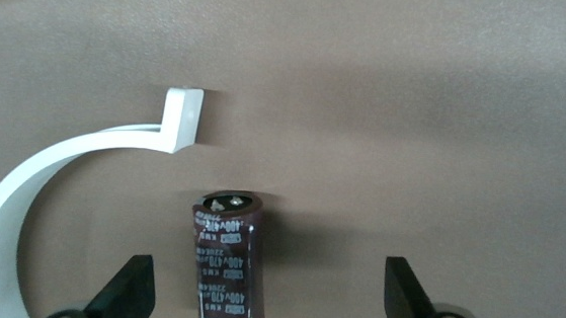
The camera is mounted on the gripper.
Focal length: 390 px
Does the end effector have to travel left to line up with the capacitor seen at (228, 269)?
Yes
